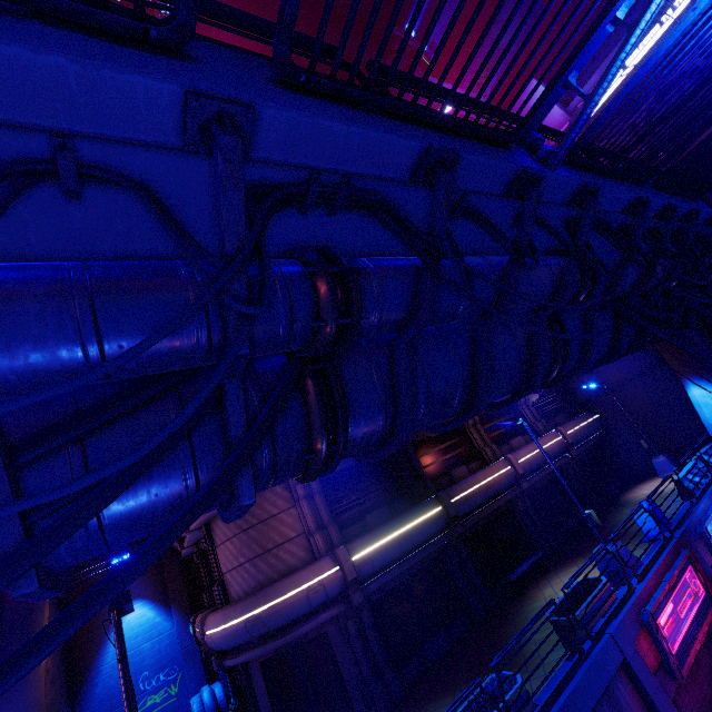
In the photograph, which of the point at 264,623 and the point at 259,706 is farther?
the point at 259,706

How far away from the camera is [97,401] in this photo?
2846 millimetres

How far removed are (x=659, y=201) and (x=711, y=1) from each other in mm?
3694

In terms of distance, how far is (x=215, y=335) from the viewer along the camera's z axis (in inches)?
106

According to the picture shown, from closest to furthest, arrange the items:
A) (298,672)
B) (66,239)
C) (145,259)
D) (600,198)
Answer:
(66,239), (145,259), (600,198), (298,672)

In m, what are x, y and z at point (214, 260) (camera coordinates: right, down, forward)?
(-0.91, -0.61, 2.27)

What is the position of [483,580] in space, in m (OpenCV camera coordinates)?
(5.41, 9.52, 15.12)

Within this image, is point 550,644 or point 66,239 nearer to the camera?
point 66,239

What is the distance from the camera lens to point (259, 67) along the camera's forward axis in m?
2.53

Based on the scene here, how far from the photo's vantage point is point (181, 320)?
1.82m

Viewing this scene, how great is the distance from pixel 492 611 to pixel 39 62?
18.1 meters

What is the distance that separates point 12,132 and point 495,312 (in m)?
3.60

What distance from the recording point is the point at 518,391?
6.26 m

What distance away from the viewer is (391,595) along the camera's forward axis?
13320 millimetres

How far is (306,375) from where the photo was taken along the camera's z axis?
369 cm

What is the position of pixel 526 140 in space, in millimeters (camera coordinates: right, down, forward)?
(2063, -2601, 4301)

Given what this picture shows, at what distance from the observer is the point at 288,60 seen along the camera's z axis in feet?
7.80

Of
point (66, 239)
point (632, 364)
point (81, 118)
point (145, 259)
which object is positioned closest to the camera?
point (81, 118)

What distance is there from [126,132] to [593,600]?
13.1 m

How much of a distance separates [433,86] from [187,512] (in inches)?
221

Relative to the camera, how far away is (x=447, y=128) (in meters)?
3.52

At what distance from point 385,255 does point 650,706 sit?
12.2 metres

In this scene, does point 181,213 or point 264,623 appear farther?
point 264,623
